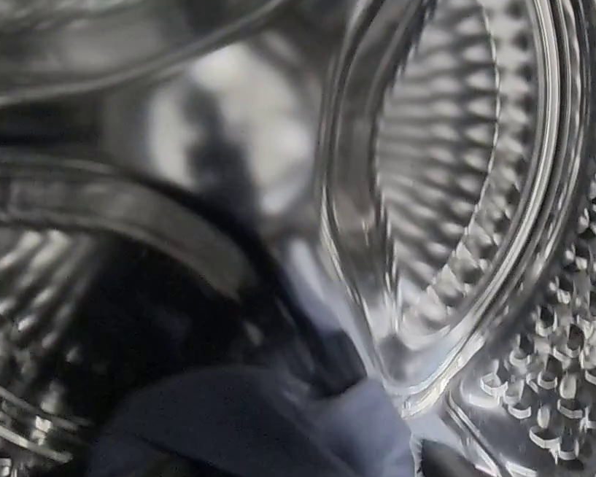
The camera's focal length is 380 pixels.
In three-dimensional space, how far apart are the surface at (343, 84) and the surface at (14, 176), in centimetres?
roughly 17.5 centimetres
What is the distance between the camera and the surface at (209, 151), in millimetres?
roughly 176 millimetres
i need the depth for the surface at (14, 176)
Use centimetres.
roughly 16.8 centimetres
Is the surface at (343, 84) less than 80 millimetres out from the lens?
no
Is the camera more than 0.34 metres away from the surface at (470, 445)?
no
